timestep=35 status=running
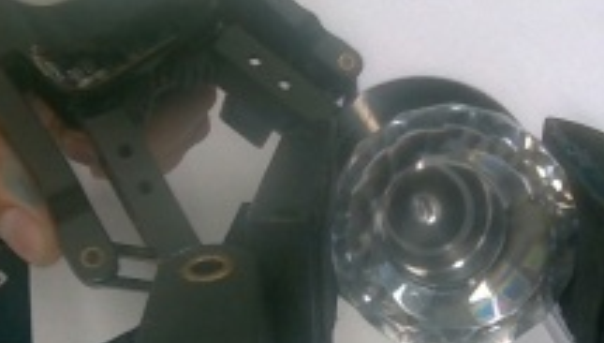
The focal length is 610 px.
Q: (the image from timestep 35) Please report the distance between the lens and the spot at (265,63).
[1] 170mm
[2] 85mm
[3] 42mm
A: [1]
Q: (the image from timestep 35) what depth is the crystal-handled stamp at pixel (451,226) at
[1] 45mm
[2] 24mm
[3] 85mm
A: [3]
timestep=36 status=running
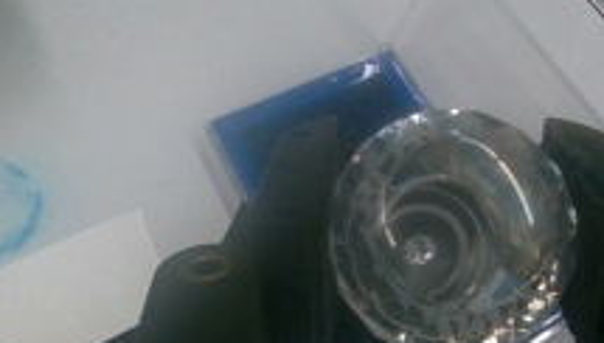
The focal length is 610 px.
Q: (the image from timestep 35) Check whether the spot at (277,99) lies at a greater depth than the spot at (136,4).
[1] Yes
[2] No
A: [1]
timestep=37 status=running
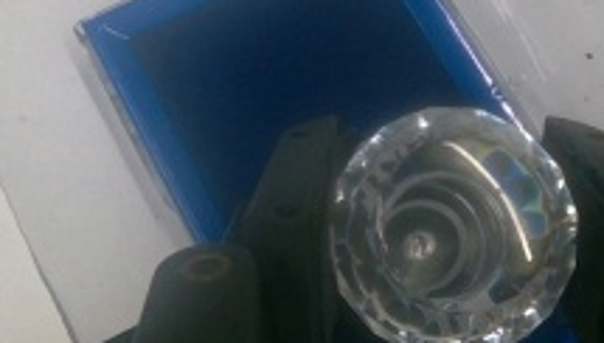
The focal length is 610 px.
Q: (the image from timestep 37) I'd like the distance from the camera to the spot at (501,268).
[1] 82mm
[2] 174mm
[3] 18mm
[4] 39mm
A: [1]
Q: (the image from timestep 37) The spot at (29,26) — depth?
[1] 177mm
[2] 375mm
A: [1]
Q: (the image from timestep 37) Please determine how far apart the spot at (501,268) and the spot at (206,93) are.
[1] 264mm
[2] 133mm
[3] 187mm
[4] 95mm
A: [4]
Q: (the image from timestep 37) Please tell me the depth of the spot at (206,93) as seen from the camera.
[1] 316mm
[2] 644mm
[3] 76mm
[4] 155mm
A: [4]
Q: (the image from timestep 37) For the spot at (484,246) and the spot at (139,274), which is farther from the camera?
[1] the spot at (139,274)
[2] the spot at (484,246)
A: [1]
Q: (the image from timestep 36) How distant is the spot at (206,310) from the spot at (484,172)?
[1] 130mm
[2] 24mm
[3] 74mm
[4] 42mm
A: [4]
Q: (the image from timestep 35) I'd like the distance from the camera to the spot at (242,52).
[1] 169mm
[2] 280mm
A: [1]
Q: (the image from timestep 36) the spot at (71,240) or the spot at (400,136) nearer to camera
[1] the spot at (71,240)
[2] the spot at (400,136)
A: [2]
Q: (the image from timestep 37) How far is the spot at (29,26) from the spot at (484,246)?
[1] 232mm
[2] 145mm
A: [2]
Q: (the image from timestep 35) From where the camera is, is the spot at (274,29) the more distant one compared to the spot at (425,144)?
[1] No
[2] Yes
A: [2]
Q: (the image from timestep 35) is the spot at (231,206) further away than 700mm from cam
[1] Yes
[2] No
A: [2]
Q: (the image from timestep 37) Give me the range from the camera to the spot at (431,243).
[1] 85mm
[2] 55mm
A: [1]
